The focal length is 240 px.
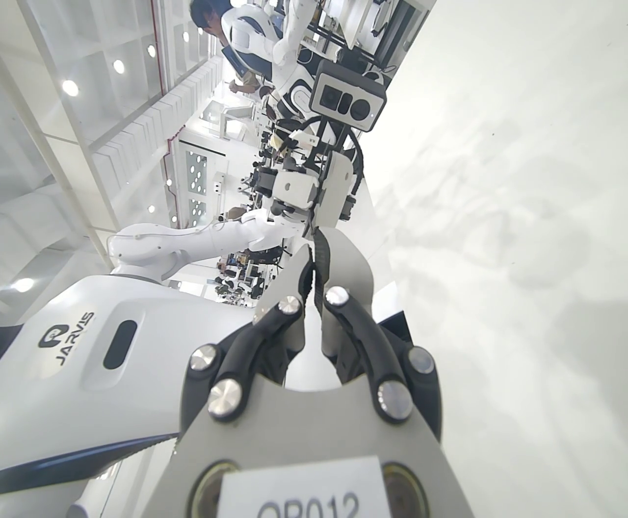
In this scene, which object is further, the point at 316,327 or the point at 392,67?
the point at 392,67

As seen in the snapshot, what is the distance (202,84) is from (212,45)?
97.8cm

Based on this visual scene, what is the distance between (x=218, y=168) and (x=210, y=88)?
6.025ft

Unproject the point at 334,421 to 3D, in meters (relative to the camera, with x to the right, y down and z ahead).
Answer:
(0.004, 0.043, 0.055)

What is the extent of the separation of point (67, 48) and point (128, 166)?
161.2 centimetres

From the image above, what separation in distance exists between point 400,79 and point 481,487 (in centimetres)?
59.1

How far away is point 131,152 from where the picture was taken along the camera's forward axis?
3.913 m

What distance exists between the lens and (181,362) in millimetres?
353

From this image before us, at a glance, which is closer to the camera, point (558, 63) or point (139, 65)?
point (558, 63)

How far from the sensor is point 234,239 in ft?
1.812

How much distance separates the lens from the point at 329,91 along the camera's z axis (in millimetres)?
193

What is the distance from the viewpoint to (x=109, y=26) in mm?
3263

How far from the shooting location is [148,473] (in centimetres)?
341.1

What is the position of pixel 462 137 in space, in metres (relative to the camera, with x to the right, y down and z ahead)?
(0.180, -0.138, 0.273)

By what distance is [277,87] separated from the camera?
1505mm

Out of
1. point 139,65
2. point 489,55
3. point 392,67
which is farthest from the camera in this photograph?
point 139,65

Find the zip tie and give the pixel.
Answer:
(312, 216)

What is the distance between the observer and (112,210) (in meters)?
3.805
